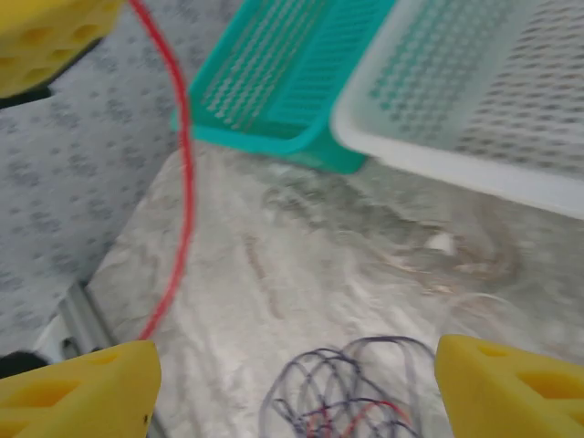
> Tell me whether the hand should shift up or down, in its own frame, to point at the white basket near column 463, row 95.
It's up.
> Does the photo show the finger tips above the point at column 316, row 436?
Yes.
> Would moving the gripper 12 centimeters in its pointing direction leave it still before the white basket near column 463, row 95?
yes
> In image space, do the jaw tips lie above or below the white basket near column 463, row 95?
In the image, the jaw tips are below the white basket near column 463, row 95.
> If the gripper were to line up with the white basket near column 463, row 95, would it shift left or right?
Right, that's it.
